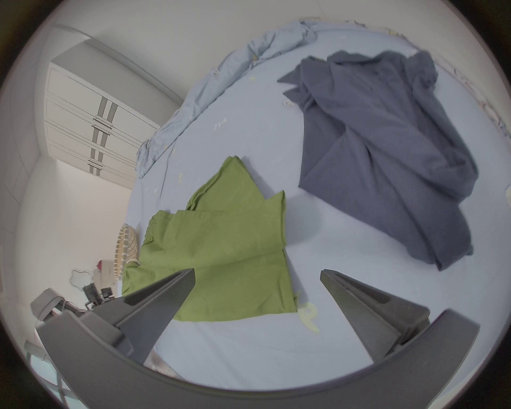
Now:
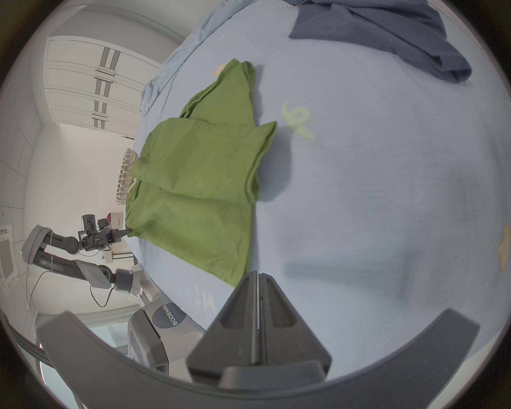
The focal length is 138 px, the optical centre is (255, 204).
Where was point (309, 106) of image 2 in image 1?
[317, 305]
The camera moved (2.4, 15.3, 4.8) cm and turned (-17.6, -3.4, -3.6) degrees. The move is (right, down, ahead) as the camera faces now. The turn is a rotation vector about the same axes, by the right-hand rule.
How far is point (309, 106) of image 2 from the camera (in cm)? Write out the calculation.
In image 1: (317, 305)
Lens distortion: too large to triangulate
Depth ~ 9.6 cm
